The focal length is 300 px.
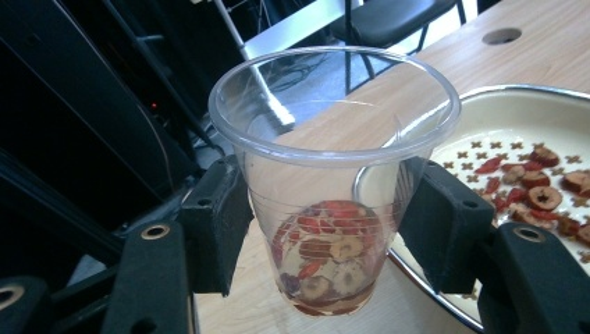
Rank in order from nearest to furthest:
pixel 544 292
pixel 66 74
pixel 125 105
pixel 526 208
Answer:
pixel 544 292, pixel 526 208, pixel 66 74, pixel 125 105

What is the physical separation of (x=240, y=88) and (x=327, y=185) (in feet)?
0.144

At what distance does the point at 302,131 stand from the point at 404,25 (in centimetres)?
104.7

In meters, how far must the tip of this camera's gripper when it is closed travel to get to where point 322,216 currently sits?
0.037

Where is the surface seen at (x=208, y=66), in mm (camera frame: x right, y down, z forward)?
(-563, -656, 1948)

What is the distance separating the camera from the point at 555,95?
0.176 m

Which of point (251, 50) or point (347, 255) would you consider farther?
point (251, 50)

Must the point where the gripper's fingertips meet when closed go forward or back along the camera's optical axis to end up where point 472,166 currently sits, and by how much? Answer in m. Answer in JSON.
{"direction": "forward", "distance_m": 0.081}

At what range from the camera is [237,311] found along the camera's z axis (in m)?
0.309

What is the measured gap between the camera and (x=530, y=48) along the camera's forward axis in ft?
1.346

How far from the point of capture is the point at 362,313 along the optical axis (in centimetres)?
25.9

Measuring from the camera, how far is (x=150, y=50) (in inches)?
48.59

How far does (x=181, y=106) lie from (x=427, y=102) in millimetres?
1404

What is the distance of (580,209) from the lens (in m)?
0.152

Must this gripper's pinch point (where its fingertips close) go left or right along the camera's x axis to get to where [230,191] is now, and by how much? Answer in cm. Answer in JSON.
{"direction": "left", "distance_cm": 2.7}

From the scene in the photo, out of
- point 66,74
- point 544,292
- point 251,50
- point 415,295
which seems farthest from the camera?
point 251,50

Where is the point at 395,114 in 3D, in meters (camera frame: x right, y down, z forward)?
(0.034, -0.018, 0.103)

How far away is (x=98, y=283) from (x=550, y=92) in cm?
23.6

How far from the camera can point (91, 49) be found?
1.031 meters

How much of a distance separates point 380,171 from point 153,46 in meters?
1.630

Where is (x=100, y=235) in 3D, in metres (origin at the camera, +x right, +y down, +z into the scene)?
(-0.730, 0.257, 1.127)

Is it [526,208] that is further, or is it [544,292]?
[526,208]

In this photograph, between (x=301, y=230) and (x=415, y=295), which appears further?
(x=415, y=295)

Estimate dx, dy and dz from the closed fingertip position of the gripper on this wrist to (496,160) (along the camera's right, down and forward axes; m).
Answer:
(0.116, -0.012, 0.074)

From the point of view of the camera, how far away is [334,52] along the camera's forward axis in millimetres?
111

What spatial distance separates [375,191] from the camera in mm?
72

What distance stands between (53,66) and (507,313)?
133.6 centimetres
